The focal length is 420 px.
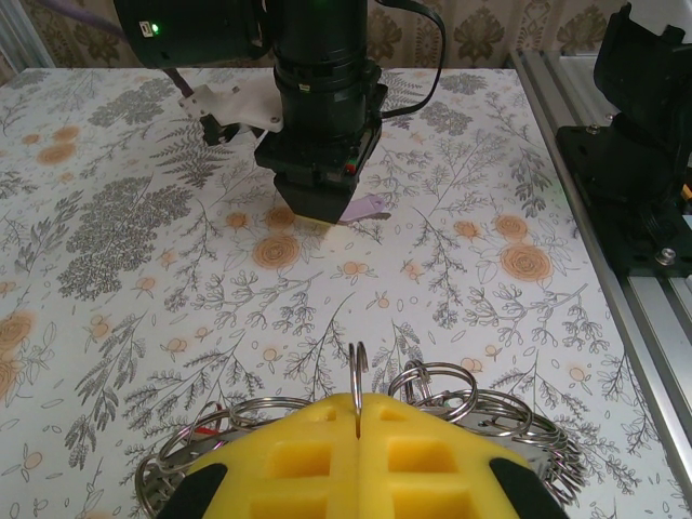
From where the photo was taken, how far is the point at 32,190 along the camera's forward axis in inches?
16.54

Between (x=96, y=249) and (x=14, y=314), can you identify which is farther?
(x=96, y=249)

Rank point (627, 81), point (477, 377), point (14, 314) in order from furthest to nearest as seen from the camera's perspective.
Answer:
point (14, 314) → point (627, 81) → point (477, 377)

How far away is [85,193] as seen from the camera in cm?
41.4

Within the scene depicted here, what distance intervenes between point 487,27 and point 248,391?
22.44 inches

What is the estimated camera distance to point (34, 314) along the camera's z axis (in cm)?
31.7

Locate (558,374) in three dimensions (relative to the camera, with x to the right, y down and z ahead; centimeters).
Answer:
(13.5, 7.4, 27.0)

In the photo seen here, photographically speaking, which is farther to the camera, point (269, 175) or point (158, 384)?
point (269, 175)

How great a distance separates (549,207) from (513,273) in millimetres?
92

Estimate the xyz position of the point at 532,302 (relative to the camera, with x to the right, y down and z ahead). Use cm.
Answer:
(13.5, 3.1, 30.9)

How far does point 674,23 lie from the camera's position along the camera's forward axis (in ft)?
0.850

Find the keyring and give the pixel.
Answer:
(356, 373)

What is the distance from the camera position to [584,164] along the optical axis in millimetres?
399

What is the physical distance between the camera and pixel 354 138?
0.280 m

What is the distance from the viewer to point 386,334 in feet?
0.970

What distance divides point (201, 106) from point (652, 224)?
367 millimetres

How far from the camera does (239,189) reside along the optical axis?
1.340ft

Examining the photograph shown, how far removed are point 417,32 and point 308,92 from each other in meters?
0.424
